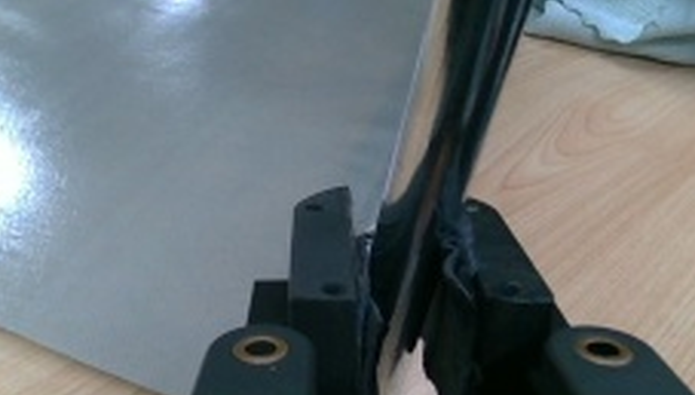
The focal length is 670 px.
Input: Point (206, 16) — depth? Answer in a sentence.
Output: The depth is 0.349 m.
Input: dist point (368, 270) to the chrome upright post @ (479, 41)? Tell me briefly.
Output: About 0.035 m, straight-line.
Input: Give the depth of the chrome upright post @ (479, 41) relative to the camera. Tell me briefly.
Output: 0.079 m.
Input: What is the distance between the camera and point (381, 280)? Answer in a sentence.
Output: Point (381, 280) sits about 0.094 m away.
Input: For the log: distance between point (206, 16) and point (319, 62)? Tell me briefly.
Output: Close to 0.068 m.
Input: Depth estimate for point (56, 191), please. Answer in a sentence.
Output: I'd say 0.225 m.
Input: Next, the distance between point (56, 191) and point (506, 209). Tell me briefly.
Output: Just about 0.166 m.
